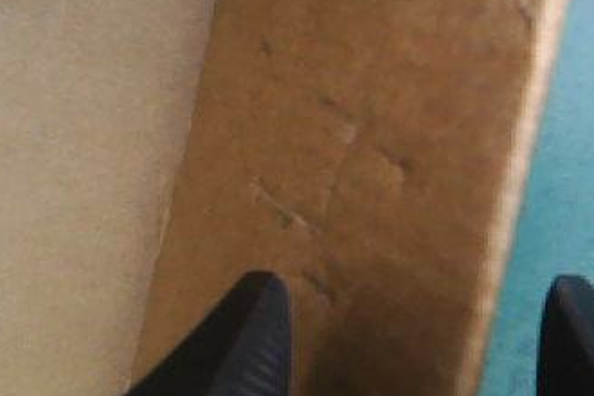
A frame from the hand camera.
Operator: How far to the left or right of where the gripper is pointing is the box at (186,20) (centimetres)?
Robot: Left: 5.2 cm.
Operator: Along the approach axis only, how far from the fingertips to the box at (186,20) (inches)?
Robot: 3.9 in.
